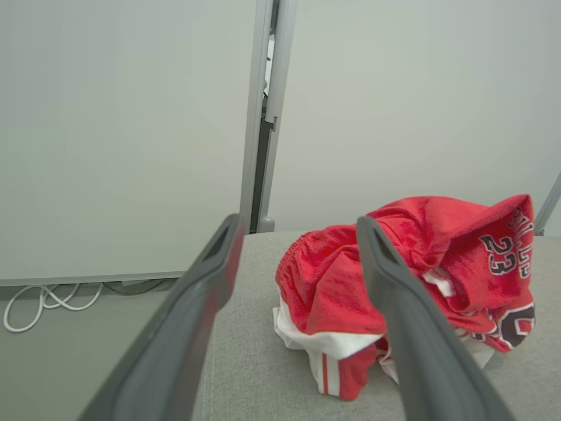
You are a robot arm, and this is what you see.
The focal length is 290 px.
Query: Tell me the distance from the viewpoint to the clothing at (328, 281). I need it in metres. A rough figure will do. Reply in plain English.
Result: Roughly 0.21 meters.
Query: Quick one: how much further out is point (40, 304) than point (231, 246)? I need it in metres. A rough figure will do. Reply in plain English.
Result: About 0.63 meters.
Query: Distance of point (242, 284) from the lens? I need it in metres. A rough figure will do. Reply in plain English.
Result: 0.36 meters, roughly.
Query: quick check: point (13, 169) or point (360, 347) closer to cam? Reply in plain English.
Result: Point (360, 347) sits closer.
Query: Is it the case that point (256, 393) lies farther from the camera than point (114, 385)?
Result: Yes
